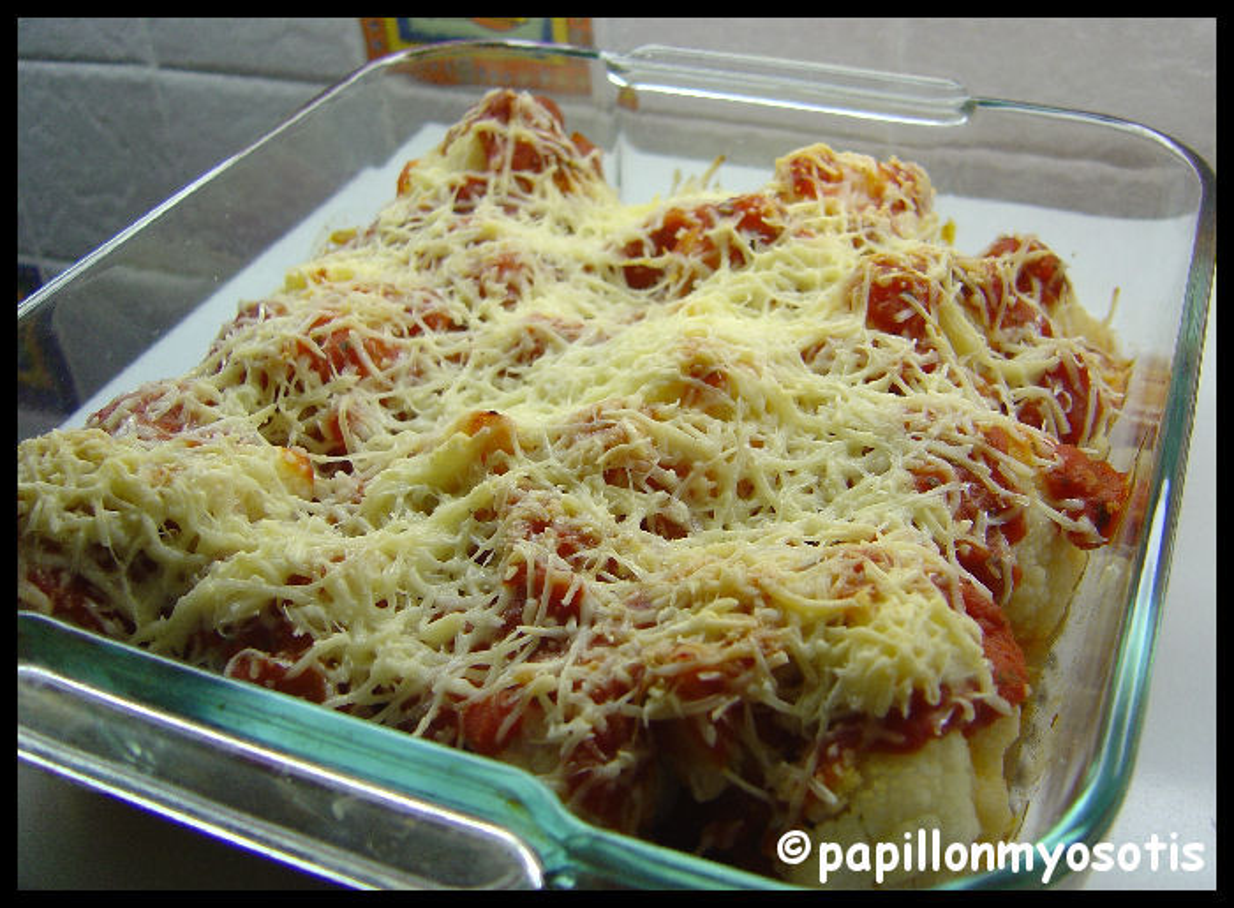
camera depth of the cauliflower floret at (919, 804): 0.278 m
